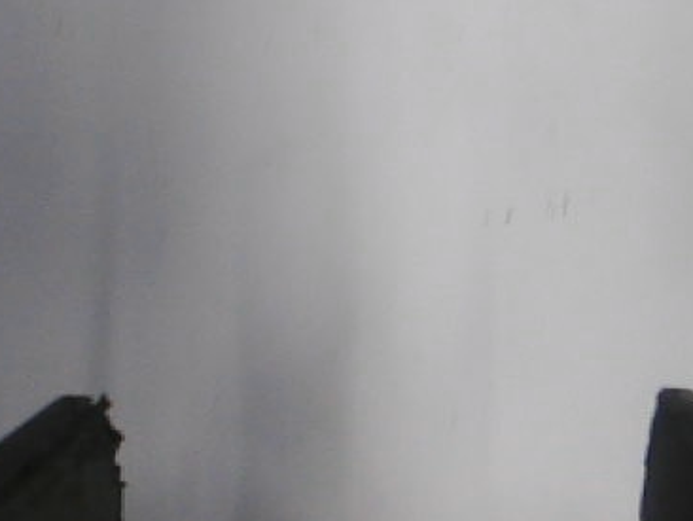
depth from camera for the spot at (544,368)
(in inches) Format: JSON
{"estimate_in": 10.6}
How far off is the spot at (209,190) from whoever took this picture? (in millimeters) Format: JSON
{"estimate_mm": 281}
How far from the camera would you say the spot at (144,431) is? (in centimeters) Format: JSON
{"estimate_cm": 27.7}
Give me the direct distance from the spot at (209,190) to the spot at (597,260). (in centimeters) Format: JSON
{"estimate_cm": 11.7}
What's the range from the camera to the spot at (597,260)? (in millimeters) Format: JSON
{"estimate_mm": 271}
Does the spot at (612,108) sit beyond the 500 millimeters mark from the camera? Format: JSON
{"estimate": false}
